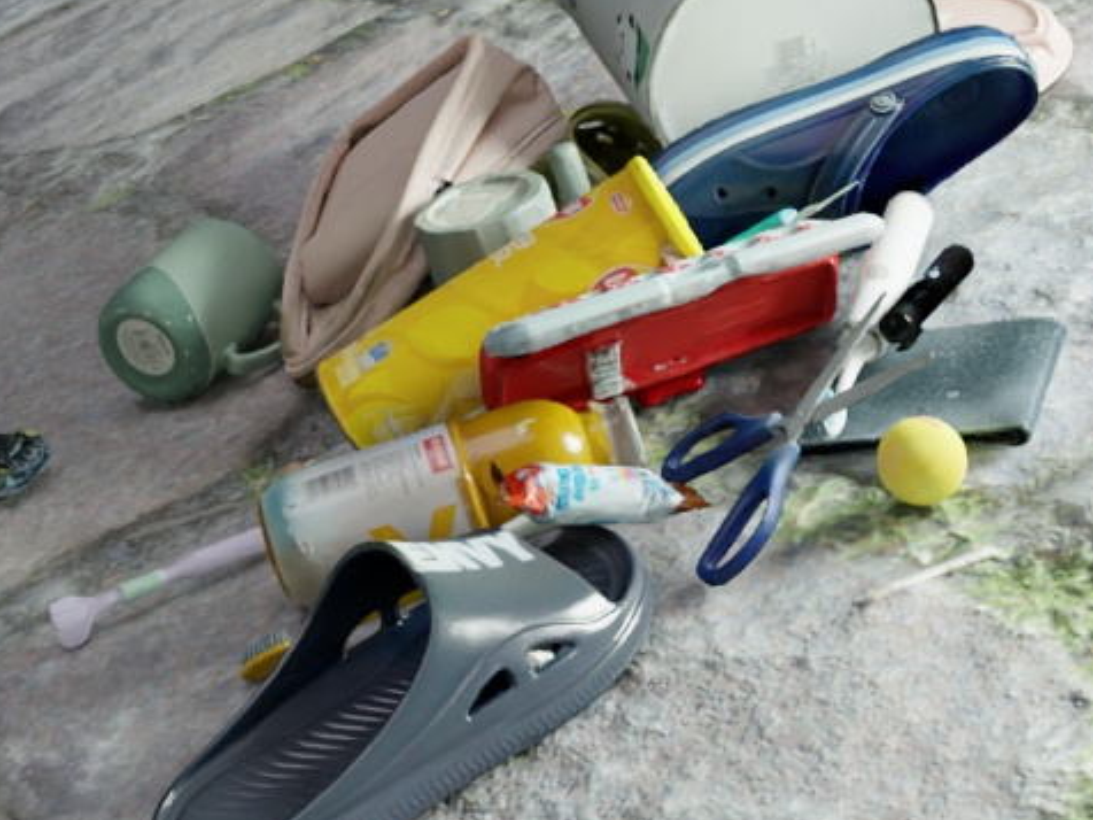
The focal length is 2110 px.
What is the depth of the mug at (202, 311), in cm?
134.0
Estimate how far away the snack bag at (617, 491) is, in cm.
97.8
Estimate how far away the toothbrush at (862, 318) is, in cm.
108.5
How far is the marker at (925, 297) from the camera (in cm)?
109.5
